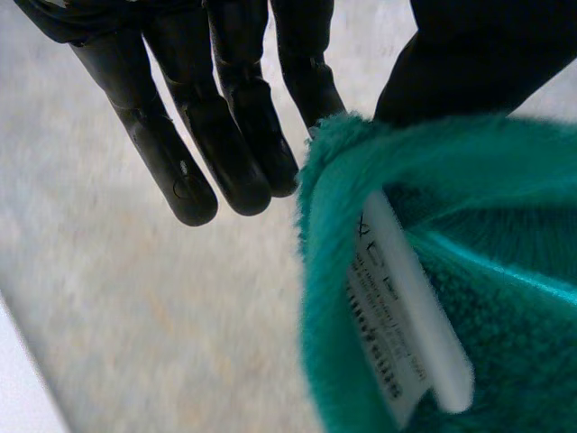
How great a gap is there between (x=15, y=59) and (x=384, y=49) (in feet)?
3.02

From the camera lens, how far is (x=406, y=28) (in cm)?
99.1

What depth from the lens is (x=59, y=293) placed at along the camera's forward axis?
0.67 metres

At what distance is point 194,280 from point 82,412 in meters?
0.29

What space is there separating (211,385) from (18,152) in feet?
2.10

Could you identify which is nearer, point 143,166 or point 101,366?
point 101,366

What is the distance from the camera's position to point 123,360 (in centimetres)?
64.1

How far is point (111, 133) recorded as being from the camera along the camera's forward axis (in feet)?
2.60

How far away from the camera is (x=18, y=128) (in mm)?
776

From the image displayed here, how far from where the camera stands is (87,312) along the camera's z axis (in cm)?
66.2

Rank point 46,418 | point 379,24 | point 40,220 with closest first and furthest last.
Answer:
point 46,418 → point 40,220 → point 379,24

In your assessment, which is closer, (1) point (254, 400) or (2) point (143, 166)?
(1) point (254, 400)

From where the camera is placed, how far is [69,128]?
78.8 centimetres

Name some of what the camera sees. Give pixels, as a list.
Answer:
- white care label (401, 316)
- towel (505, 225)

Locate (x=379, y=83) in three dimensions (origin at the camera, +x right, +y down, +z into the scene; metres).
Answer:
(0.233, -0.354, 0.916)

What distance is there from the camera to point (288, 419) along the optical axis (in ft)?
2.08

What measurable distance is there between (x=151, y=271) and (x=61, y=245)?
0.616 feet

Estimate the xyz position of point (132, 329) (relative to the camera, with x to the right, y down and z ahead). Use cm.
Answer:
(-29.3, 20.7, 66.0)
